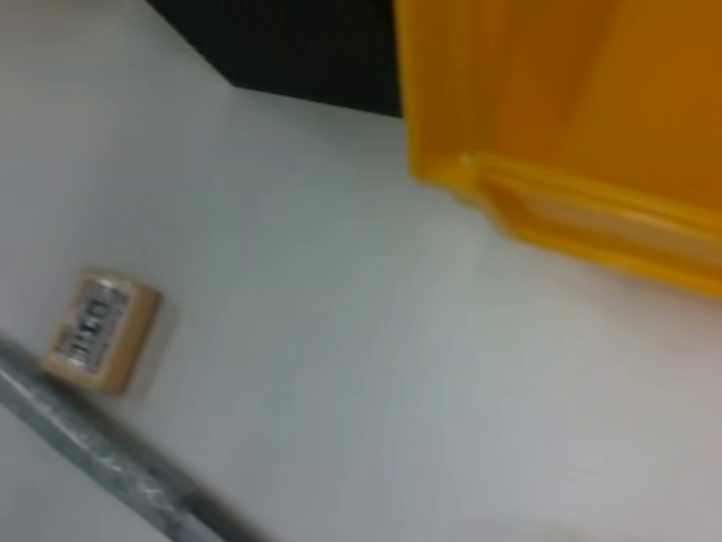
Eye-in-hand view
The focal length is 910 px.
depth of the eraser at x=99, y=332
259 mm
Along the viewing direction, how far away is the trash can wall at x=615, y=52?
243 mm
What's the distance to the spot at pixel x=671, y=162 from the camera position?
233 mm
How far into the scene is the spot at pixel x=474, y=38, counting from the camera?
167 mm
How far off is the spot at pixel x=710, y=47 from whoever took this picture?
236 mm
